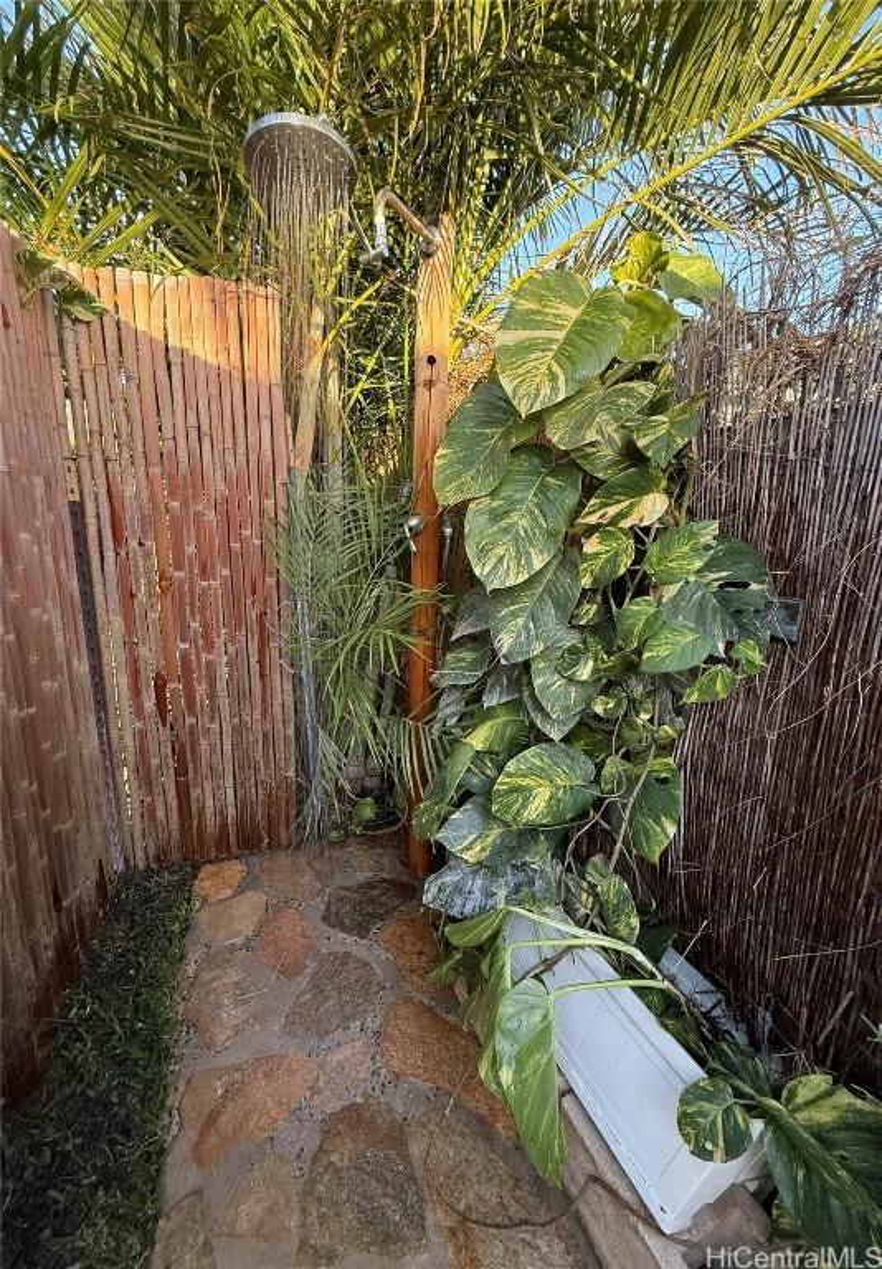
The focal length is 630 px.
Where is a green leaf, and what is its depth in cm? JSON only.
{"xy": [532, 1074], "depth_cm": 100.0}
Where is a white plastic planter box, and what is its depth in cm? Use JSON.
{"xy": [635, 1079], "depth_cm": 105.8}
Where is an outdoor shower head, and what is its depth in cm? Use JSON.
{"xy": [296, 156], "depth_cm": 133.2}
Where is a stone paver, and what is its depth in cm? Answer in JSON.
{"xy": [362, 1188], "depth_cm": 114.8}
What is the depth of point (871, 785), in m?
0.989
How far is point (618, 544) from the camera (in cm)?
118.3
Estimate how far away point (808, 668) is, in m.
1.068
